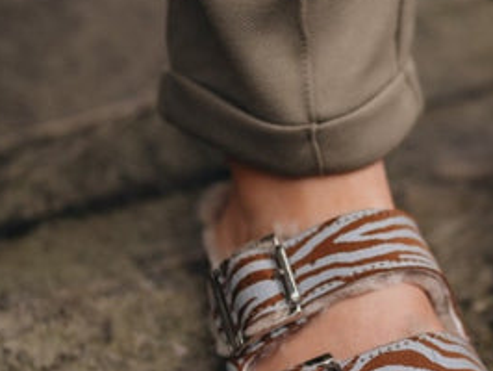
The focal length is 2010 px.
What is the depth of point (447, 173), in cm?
110.7
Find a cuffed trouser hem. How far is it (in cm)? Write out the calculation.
Pixel: (295, 138)
Endpoints: (160, 112), (408, 130)
Size in the image = √((408 - 160)² + (130 - 112)²) = 249 px
True size ≈ 11.0 cm
Depth = focal length × true size / size in the image = 2010 × 11.0 / 249 = 88.8 cm
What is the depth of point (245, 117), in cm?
87.9
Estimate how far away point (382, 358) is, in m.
0.858
